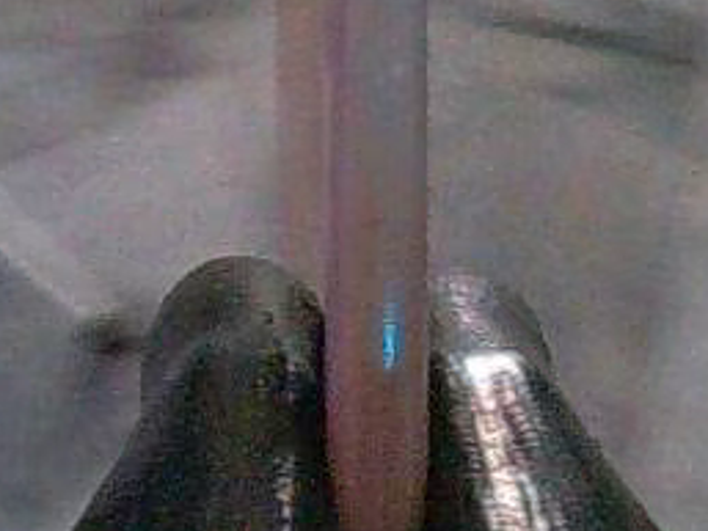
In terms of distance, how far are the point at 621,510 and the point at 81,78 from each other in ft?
3.030

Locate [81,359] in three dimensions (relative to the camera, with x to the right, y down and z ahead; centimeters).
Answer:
(-20.9, 7.2, 84.1)

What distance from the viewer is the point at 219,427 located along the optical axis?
6.6 cm

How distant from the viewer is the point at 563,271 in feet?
2.656

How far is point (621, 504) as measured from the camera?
66 mm

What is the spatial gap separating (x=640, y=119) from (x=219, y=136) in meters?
0.322

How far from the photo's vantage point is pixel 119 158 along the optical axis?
2.948 ft

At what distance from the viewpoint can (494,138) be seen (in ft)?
2.810

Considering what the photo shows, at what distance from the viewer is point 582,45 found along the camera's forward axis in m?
0.876

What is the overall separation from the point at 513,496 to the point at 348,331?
0.048 feet

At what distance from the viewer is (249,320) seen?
0.075m

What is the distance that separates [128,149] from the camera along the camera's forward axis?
900mm

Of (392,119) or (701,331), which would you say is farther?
(701,331)

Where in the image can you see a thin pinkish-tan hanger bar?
[370,12]

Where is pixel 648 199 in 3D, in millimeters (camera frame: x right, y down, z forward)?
(210, -47, 825)

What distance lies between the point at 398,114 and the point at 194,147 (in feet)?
2.725
